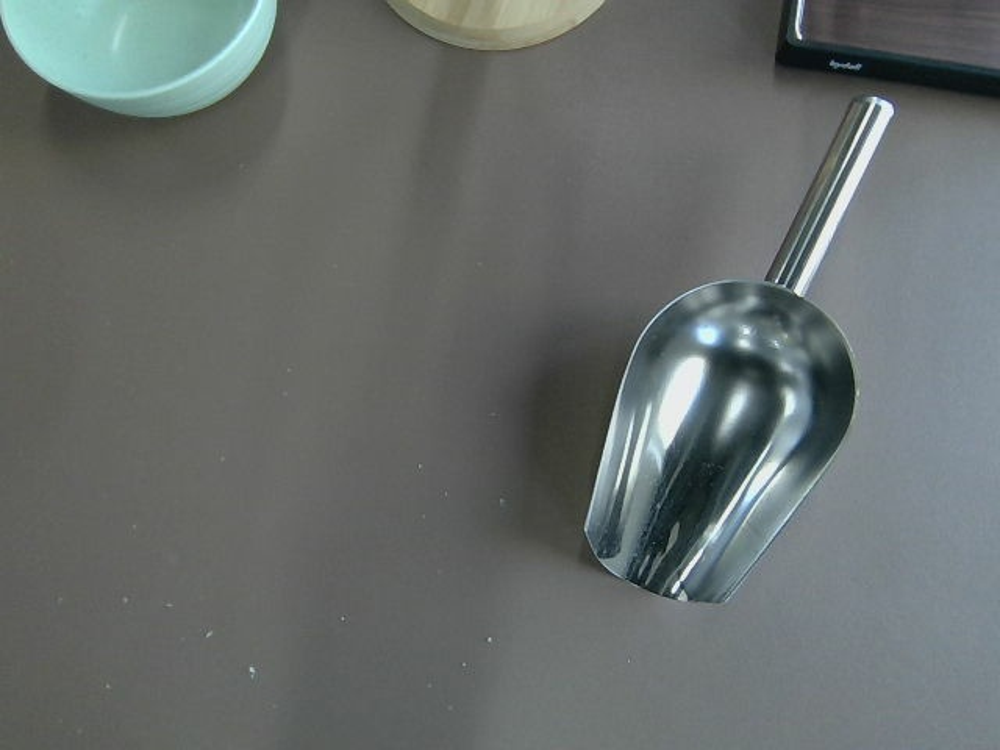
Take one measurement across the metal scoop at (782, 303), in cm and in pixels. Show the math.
Physical span ≈ 23.7 cm
Opposite edges: (642, 586), (883, 102)
Span in pixels = √((883 − 642)² + (586 − 102)²) = 541 px
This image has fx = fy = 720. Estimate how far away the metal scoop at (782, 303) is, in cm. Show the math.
Distance = focal length × physical span / span in pixels = 720 × 23.7 / 541 = 31.5 cm
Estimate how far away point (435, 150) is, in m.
0.38
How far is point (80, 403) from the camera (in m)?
0.37
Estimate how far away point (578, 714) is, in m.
0.33
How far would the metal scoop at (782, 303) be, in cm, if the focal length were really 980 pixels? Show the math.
Distance = focal length × physical span / span in pixels = 980 × 23.7 / 541 = 42.9 cm
